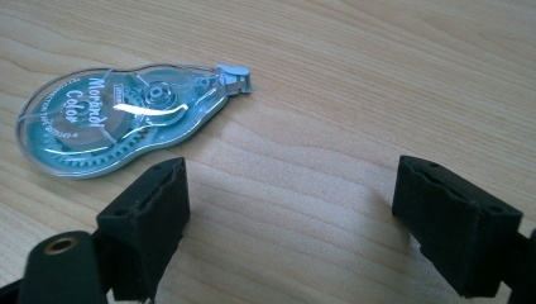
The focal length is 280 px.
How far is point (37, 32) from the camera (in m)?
0.154
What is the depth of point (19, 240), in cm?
9.9
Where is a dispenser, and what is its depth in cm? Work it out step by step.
Pixel: (119, 117)
Opposite edges: (19, 148), (242, 67)
Size in the image = sqrt((242 - 19)^2 + (148 - 67)^2) = 237 px
True size: about 9.2 cm
Distance = focal length * true size / size in the image = 280 * 9.2 / 237 = 10.9 cm
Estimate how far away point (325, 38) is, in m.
0.151
